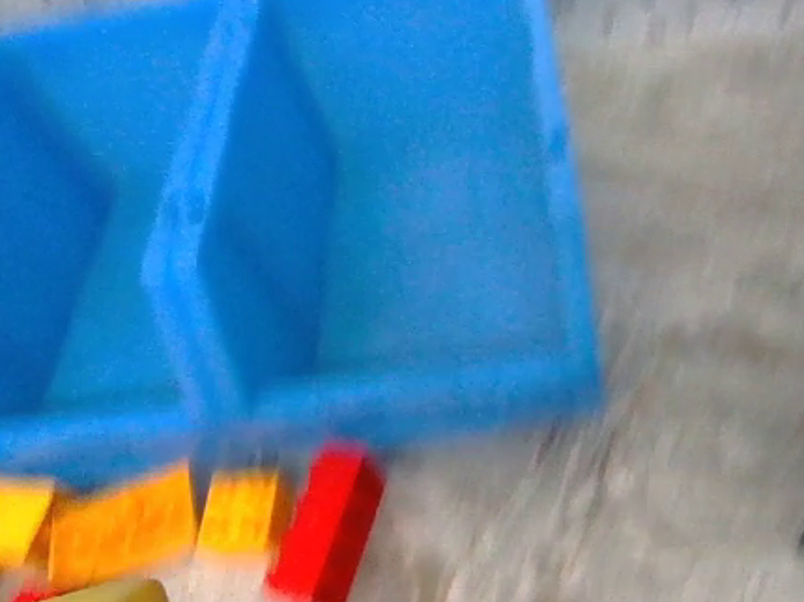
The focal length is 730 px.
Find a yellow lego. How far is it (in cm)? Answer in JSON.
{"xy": [128, 530], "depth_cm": 31.2}
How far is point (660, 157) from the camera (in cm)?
40.9
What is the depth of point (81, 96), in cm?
42.3
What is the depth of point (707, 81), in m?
0.438
